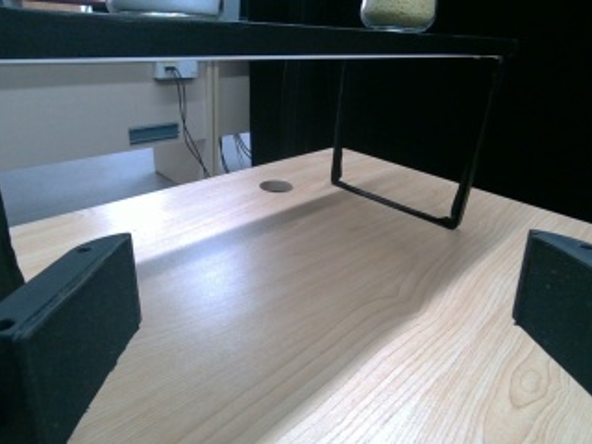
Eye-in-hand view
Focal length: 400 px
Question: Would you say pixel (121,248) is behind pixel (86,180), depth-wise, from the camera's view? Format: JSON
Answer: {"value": false}

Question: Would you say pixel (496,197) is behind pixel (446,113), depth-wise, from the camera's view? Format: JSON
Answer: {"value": false}

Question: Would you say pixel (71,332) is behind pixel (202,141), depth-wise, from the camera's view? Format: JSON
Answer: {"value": false}

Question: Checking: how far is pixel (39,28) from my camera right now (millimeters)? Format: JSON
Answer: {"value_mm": 152}

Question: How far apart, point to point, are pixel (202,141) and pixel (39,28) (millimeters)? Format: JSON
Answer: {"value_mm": 1805}

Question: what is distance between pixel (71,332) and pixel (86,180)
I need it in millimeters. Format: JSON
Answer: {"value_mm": 2474}

